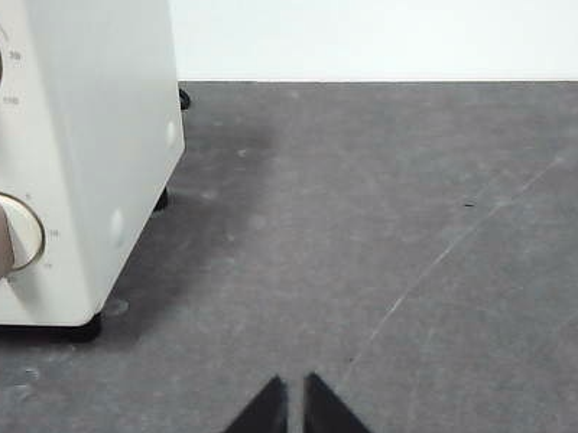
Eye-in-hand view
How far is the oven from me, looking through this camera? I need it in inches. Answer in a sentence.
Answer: In this image, the depth of the oven is roughly 9.8 inches.
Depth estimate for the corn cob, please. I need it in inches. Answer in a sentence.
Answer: I can't see the corn cob here.
